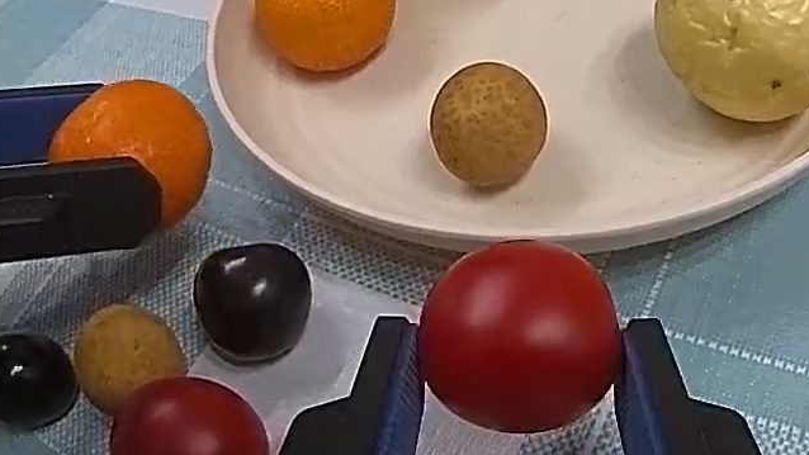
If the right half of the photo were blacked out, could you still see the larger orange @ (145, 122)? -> yes
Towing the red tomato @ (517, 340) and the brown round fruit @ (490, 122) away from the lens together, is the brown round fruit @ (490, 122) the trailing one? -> no
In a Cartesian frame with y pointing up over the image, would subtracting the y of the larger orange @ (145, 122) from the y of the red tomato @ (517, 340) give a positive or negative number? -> negative
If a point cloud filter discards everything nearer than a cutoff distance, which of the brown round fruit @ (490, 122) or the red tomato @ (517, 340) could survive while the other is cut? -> the brown round fruit
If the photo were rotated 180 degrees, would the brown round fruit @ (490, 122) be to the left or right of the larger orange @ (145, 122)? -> left
